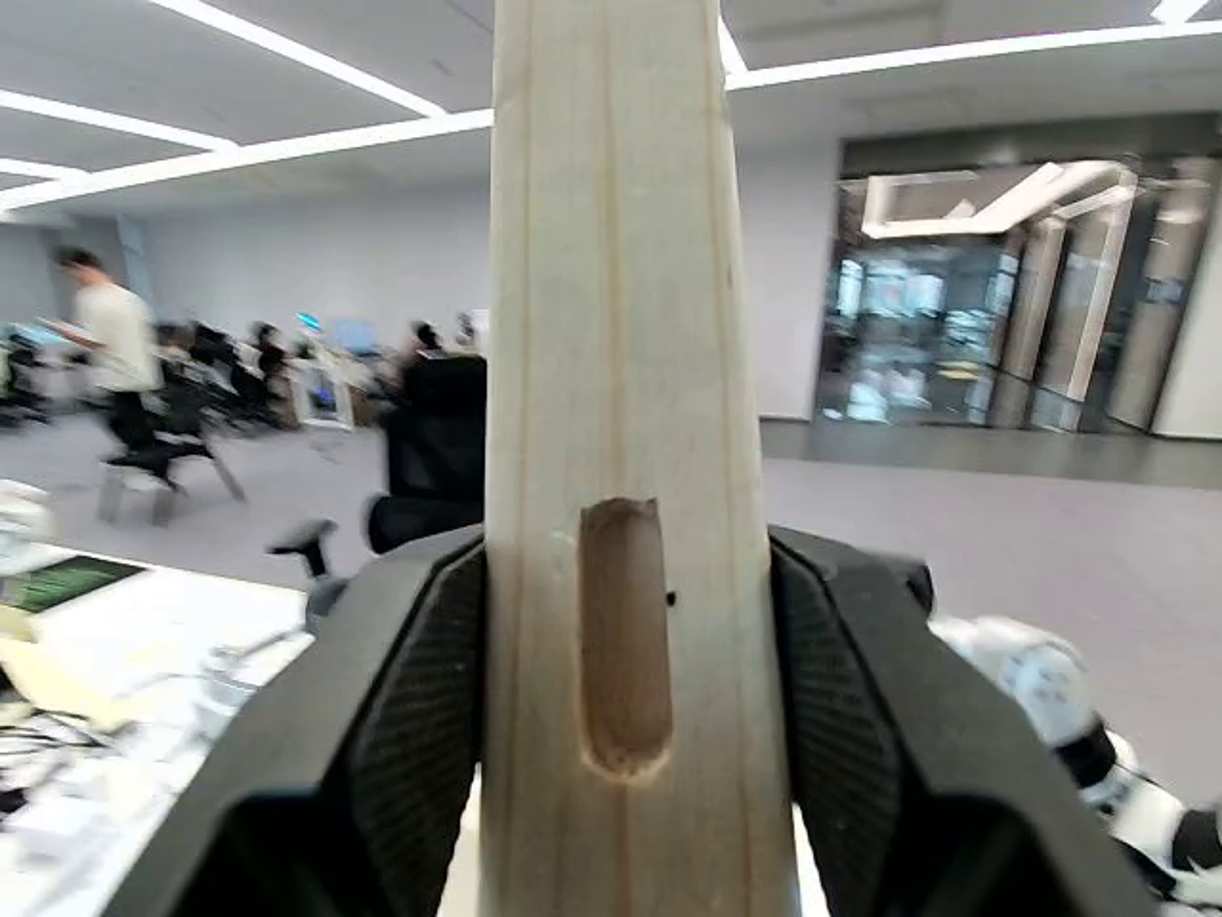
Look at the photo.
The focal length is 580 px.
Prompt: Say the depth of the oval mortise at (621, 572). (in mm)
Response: approximately 83 mm

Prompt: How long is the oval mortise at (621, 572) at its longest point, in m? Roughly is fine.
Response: approximately 0.04 m

